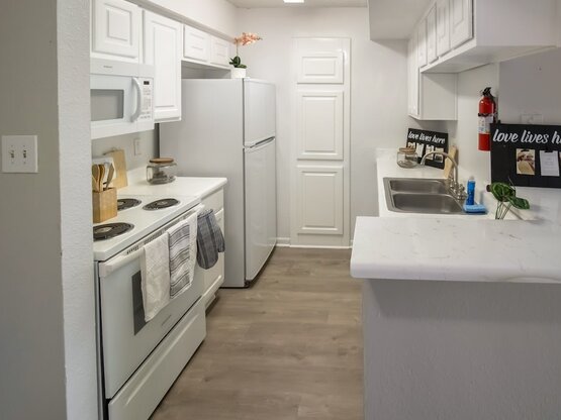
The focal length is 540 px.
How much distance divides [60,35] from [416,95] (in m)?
2.98

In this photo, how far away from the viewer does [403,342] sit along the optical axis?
139 centimetres

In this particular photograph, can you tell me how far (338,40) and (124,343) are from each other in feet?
12.6

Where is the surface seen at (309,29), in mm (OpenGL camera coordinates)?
(282, 1734, -5141)

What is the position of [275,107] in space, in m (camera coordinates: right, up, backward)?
(-0.05, 1.00, -5.22)

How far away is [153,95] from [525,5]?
178cm

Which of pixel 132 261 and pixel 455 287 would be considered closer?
pixel 455 287

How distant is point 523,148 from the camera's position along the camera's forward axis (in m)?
2.64

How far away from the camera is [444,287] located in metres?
1.37

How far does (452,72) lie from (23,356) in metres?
3.29

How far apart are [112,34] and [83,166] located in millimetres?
1027

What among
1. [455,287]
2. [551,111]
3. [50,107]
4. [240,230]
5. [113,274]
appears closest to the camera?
[455,287]

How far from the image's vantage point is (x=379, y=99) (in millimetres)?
5157

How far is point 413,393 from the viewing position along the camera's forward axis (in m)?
1.40

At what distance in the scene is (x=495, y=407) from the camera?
136cm

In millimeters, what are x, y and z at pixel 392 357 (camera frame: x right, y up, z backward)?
(293, -387, -1395)

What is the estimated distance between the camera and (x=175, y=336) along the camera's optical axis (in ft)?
8.92

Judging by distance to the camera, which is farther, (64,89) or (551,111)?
(551,111)

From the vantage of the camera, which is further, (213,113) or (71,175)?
(213,113)

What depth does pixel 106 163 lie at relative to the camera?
2.91 metres

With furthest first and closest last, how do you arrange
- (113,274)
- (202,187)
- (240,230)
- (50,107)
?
(240,230), (202,187), (113,274), (50,107)

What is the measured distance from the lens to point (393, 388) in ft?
4.60

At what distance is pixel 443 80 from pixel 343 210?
1829 mm
